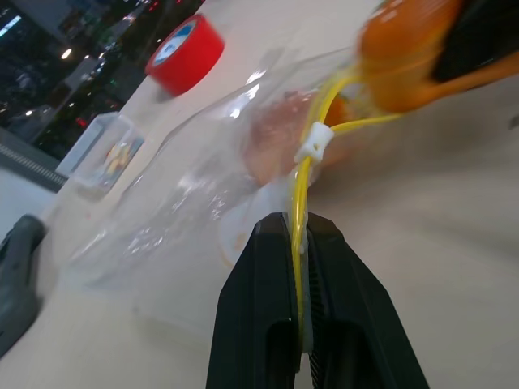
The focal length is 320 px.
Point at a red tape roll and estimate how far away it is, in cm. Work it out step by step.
Position in the image: (186, 56)
Endpoints: (159, 83), (213, 28)
Span in pixels = sqrt((213 - 159)**2 + (83 - 28)**2) = 77 px
Real span ~ 10.0 cm
Depth = focal length * real span / span in pixels = 320 * 10.0 / 77 = 41.6 cm
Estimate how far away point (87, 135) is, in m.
0.452
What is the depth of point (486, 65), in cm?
10.3
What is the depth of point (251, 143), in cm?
18.5
